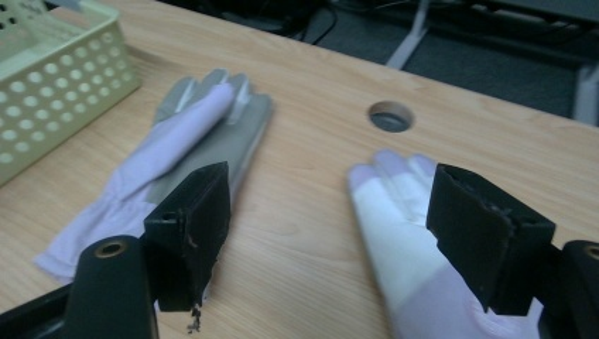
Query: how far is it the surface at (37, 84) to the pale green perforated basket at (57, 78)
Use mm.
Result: 17 mm.
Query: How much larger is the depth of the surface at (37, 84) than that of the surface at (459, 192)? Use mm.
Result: 182 mm.
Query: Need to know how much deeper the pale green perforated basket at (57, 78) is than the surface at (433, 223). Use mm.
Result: 181 mm.
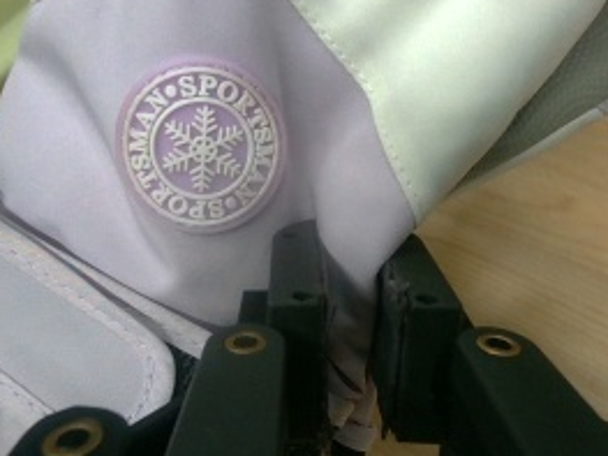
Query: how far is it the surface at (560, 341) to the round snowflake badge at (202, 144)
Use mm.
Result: 160 mm.
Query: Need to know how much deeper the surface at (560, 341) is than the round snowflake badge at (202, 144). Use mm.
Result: 99 mm.
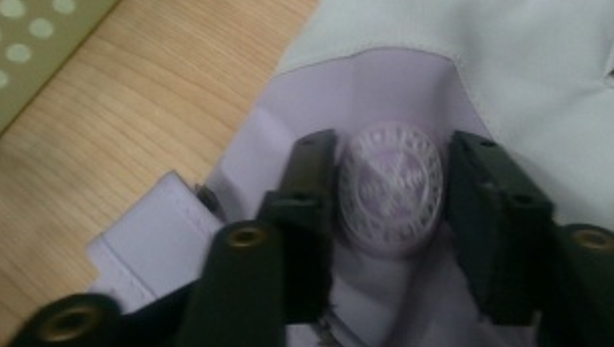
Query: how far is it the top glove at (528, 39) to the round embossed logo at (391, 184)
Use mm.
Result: 73 mm.
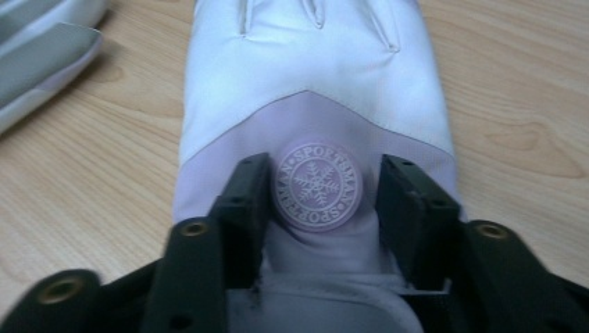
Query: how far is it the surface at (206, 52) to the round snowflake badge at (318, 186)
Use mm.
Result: 66 mm.
